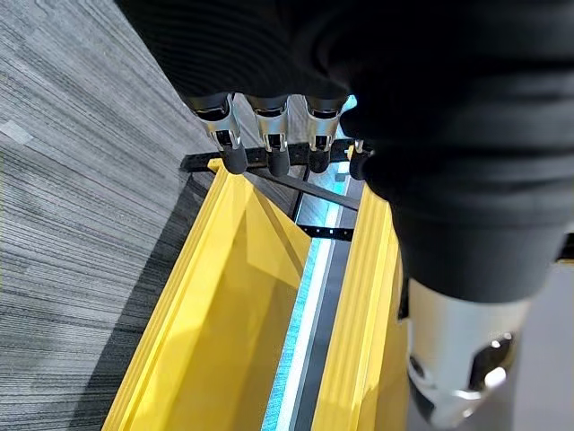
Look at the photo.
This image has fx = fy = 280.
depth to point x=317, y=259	1088 millimeters.
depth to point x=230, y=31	70 millimeters.
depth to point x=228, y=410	595 millimeters.
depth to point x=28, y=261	458 millimeters.
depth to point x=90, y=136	528 millimeters.
